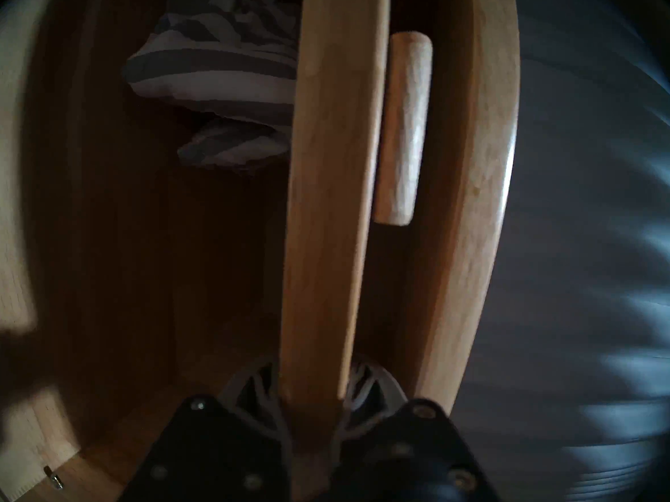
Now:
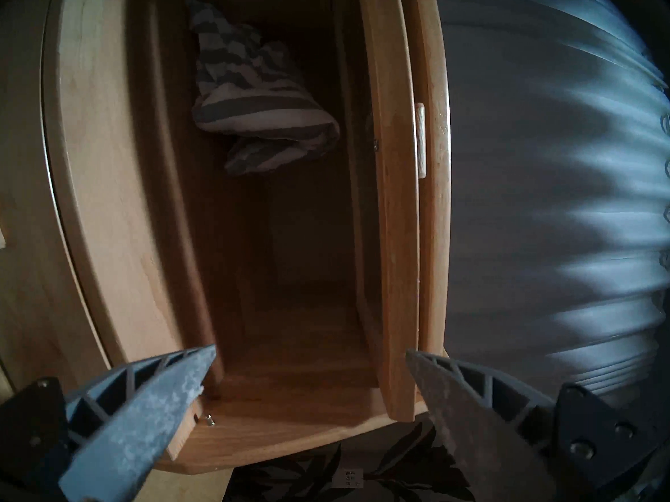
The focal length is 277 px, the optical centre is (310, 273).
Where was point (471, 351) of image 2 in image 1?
[481, 428]
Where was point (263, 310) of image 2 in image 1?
[219, 342]
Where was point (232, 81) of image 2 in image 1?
[181, 30]
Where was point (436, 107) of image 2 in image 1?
[492, 63]
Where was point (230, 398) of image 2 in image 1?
[97, 462]
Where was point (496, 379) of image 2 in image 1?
on the gripper
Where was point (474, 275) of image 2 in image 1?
[507, 345]
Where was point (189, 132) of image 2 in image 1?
[121, 97]
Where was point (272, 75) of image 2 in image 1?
[265, 38]
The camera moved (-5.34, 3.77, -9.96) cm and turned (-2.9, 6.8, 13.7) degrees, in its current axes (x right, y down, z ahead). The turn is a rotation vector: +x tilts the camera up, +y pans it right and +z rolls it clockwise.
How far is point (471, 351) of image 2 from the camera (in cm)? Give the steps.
Same point in image 1: (481, 428)
Lens distortion: too large to triangulate
Depth ≈ 111.8 cm
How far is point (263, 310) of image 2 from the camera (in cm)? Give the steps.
Same point in image 1: (219, 342)
Lens distortion: small
Corrected for the turn = (219, 342) rotated by (2.9, -6.8, -13.7) degrees = (201, 354)
Shift in x = 201 - 263 = -62 px
Pixels from centre = 201 - 310 = -109 px
Depth = (focal length · move right - pixels from centre · move ahead) / shift = (277 · (-5.34) - (-109) · (-9.96)) / (-62) = (-1479.18 - 1085.64) / (-62) = -2564.82 / (-62) = 41.4 cm
